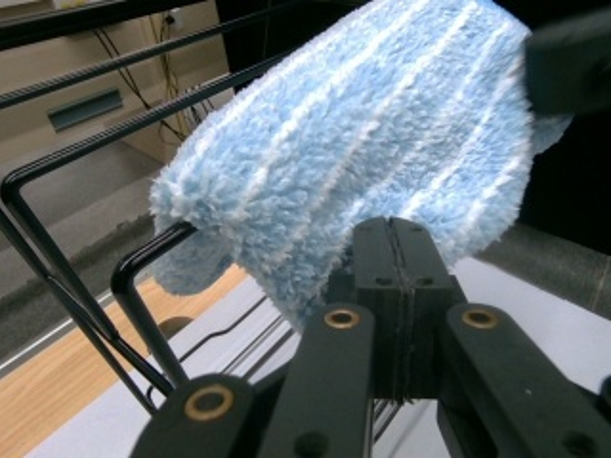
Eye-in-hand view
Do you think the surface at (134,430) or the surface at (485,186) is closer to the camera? The surface at (485,186), I think.
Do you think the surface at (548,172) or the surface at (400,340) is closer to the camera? The surface at (400,340), I think.
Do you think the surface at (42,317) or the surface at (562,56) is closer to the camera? The surface at (562,56), I think.
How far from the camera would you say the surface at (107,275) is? The camera is 1301 mm from the surface at (107,275).
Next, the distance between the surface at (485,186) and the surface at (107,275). About 1355 mm, straight-line.
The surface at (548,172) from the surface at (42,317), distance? Just about 1446 mm.
